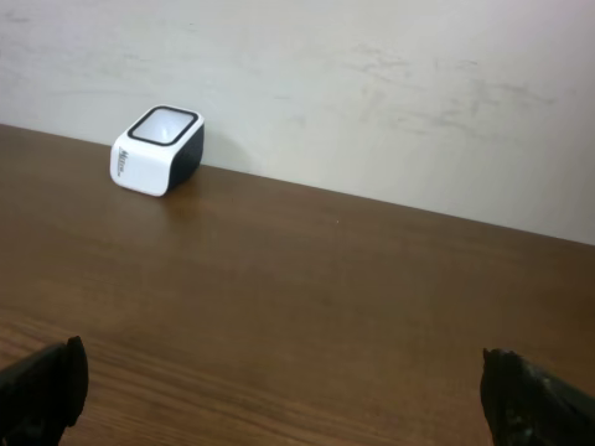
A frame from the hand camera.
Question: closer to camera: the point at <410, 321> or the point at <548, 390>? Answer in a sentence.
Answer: It's the point at <548, 390>.

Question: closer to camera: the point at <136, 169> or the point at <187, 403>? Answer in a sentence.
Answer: It's the point at <187, 403>.

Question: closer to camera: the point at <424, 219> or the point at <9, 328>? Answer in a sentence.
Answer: It's the point at <9, 328>.

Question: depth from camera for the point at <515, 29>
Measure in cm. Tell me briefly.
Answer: Approximately 49cm.

